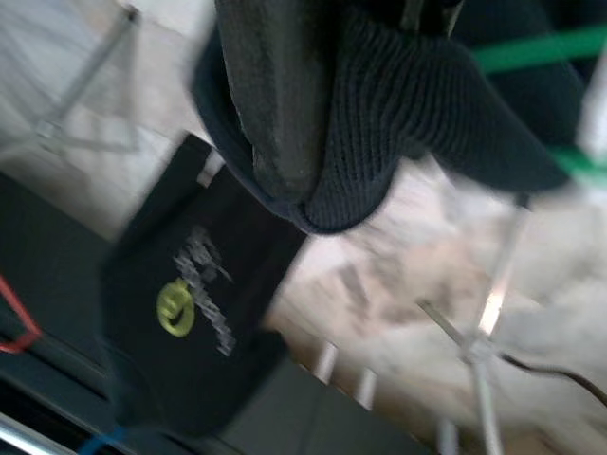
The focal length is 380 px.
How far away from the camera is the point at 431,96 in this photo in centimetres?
8.4

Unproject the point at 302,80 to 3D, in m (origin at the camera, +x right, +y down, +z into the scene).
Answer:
(0.000, -0.035, 0.083)

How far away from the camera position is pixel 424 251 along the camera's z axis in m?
1.06

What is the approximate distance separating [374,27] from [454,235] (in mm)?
1007

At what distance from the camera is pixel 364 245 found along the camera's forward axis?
1.12m

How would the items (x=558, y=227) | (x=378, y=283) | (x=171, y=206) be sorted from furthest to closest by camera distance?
(x=378, y=283), (x=558, y=227), (x=171, y=206)

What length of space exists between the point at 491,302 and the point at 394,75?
894mm

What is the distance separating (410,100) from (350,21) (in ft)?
0.07

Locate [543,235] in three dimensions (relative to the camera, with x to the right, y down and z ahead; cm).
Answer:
(60.6, -0.2, 93.6)

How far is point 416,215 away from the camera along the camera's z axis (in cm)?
100.4

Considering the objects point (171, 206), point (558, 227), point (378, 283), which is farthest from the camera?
point (378, 283)

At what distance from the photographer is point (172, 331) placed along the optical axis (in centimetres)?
55.0

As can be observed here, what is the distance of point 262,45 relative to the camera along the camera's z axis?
7.7 cm

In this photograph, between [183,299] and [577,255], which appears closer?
[183,299]

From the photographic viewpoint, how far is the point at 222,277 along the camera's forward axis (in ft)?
2.14

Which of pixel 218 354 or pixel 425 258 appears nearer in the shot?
pixel 218 354

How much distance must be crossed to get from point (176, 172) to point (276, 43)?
533mm

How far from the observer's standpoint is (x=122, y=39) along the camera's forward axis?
940 millimetres

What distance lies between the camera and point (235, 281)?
68.3 cm

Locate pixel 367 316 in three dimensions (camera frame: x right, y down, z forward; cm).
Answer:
(22.7, 27.4, 130.0)

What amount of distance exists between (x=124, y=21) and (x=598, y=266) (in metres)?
1.31

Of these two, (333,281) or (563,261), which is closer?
(563,261)

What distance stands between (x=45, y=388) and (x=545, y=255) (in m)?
1.38
